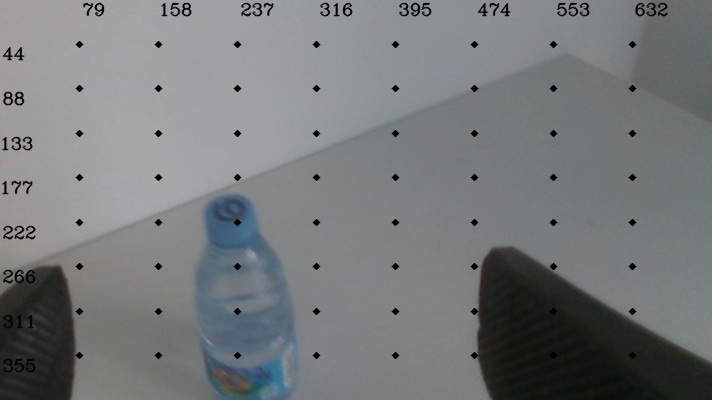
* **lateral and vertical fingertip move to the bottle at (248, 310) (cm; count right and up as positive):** -1, -18
